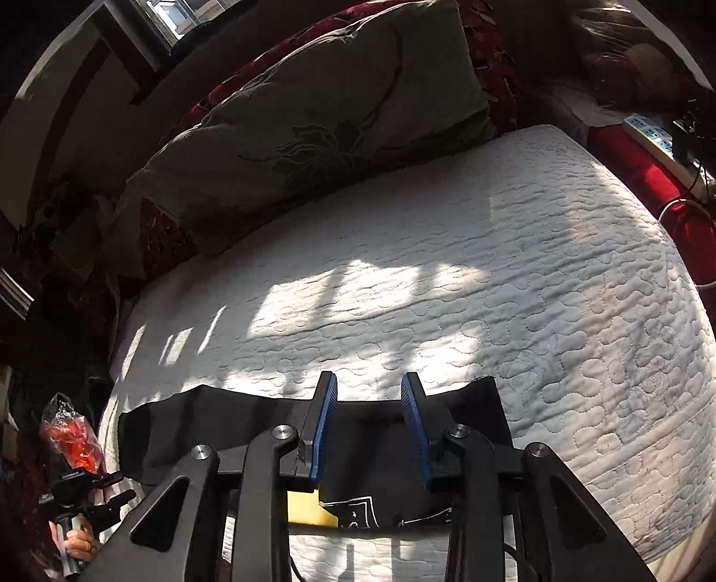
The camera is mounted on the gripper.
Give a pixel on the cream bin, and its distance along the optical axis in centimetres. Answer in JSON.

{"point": null, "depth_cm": null}

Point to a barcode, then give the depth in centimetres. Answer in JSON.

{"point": null, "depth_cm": null}

Camera-to-surface at (164, 412) range (centimetres)? A rough figure will do. Answer in JSON.

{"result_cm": 27}

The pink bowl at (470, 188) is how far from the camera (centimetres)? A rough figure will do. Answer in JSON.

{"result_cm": null}

Point to the grey floral pillow. Answer in JSON.

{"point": [322, 121]}

